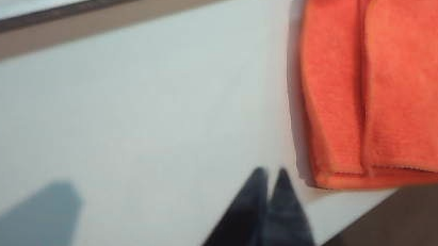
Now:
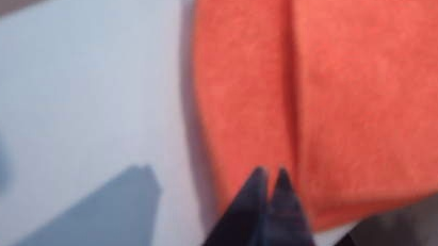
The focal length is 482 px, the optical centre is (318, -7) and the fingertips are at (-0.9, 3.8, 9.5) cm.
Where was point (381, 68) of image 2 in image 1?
[421, 80]
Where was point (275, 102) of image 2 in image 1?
[348, 93]
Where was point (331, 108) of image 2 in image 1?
[389, 100]
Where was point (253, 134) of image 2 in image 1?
[334, 112]
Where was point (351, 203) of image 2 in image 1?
[399, 169]
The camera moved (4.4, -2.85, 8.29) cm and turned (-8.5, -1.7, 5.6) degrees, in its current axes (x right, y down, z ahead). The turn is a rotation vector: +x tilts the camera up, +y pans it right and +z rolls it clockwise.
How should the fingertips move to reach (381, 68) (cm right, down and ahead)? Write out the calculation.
Match in image 1: (421, 80)
Lens distortion: small
With the camera's turn undone = (421, 80) rotated by (8.5, 1.7, -5.6) degrees = (439, -3)
Parallax in y = -3 - 68 = -71 px
Pixels from centre = -3 - (-7) = 4 px
Depth = (focal length × move down - pixels from centre × move ahead) / parallax = (482 × (-2.85) - 4 × 8.29) / (-71) = (-1373.7 - 33.16) / (-71) = -1406.86 / (-71) = 19.8 cm
Right of the camera = (x - centre x) × depth / focal length = (381 - 318) × 19.8 / 482 = 2.6 cm
Down from the camera = (y - centre y) × depth / focal length = (68 - (-7)) × 19.8 / 482 = 3.1 cm
Offset = (right, down, depth) - fingertips = (2.6, 3.1, 19.8) - (-0.9, 3.8, 9.5) = (3.5, -0.7, 10.3) cm
Is that point where the fingertips would close? no
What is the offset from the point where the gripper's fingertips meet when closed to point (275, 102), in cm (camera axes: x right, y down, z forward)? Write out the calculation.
Match in image 1: (348, 93)
Lens distortion: small
With the camera's turn undone = (348, 93) rotated by (8.5, 1.7, -5.6) degrees = (368, 16)
Parallax in x = 368 - 275 = 93 px
Pixels from centre = 368 - 318 = 50 px
Depth = (focal length × move right - pixels from centre × move ahead) / parallax = (482 × 4.4 - 50 × 8.29) / 93 = (2120.8 - 414.5) / 93 = 1706.3 / 93 = 18.3 cm
Right of the camera = (x - centre x) × depth / focal length = (275 - 318) × 18.3 / 482 = -1.6 cm
Down from the camera = (y - centre y) × depth / focal length = (102 - (-7)) × 18.3 / 482 = 4.1 cm
Offset = (right, down, depth) - fingertips = (-1.6, 4.1, 18.3) - (-0.9, 3.8, 9.5) = (-0.7, 0.3, 8.8) cm
Is that point where the fingertips would close? no
